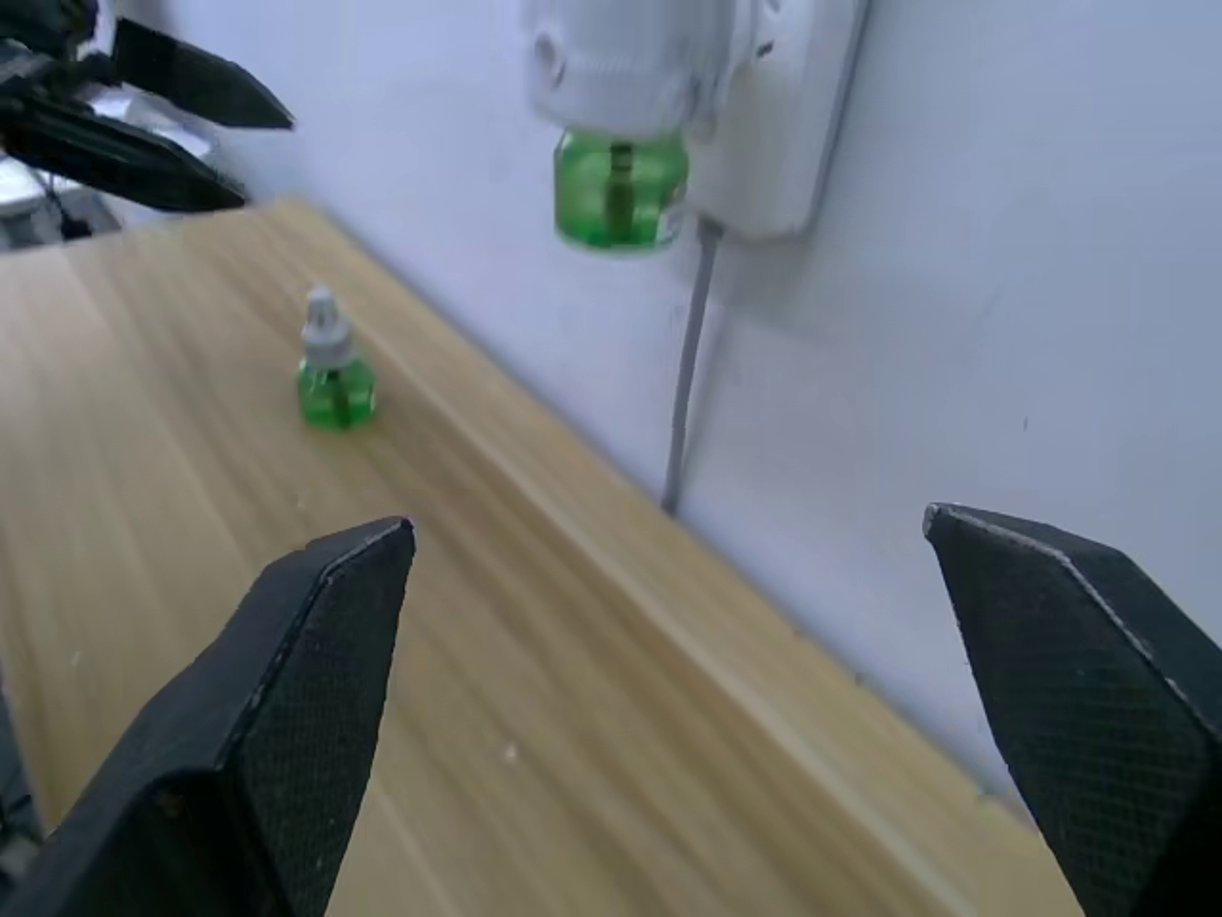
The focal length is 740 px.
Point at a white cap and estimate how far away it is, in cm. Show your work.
Position in the image: (329, 333)
Opposite edges: (323, 287), (330, 369)
Apparent span = sqrt((330 - 323)**2 + (369 - 287)**2) = 82 px
Physical span ~ 4.5 cm
Depth = focal length * physical span / apparent span = 740 * 4.5 / 82 = 40.6 cm
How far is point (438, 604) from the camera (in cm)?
32.9
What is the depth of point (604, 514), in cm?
37.8
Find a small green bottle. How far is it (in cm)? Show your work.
Position in the image: (337, 386)
Opposite edges: (337, 304), (337, 428)
Apparent span = 428 - 304 = 124 px
Physical span ~ 6.9 cm
Depth = focal length * physical span / apparent span = 740 * 6.9 / 124 = 41.2 cm
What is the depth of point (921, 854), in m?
0.27
